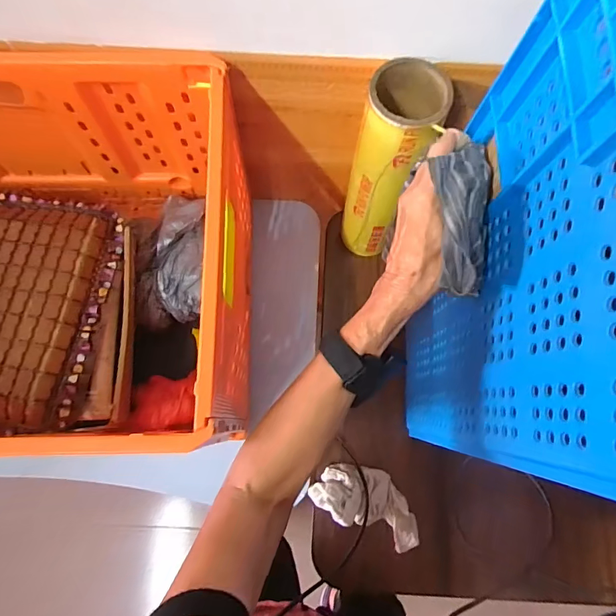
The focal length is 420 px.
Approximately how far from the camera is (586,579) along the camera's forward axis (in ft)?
1.859

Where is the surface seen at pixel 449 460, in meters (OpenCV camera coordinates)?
(0.207, 0.223, 0.610)

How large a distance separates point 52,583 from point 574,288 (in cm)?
75.8

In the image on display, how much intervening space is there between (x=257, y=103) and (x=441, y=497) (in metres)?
0.604

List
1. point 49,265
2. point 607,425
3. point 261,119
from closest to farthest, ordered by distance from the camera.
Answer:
point 607,425 → point 49,265 → point 261,119

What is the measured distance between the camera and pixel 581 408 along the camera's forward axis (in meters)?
0.242

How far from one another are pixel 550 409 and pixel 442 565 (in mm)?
425

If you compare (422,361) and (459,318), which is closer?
(459,318)

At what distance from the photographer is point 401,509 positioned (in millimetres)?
585

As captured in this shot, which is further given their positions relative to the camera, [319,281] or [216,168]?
[319,281]

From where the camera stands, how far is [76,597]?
2.110 feet

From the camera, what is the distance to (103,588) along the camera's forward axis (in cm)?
68.1

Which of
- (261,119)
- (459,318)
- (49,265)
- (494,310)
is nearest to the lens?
(494,310)

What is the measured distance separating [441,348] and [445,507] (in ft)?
0.850

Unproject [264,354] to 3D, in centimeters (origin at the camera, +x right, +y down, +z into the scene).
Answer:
(-6.7, 7.2, 63.9)

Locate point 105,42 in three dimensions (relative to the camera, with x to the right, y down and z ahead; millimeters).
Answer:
(-222, -291, 456)

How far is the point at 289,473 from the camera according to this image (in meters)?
0.343

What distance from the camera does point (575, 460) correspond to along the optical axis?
0.790 ft

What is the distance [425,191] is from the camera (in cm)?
33.0

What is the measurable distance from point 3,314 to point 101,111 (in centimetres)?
26.8

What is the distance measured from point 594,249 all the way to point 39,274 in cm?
55.0

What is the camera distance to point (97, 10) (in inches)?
17.33

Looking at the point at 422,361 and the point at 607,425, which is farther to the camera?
the point at 422,361
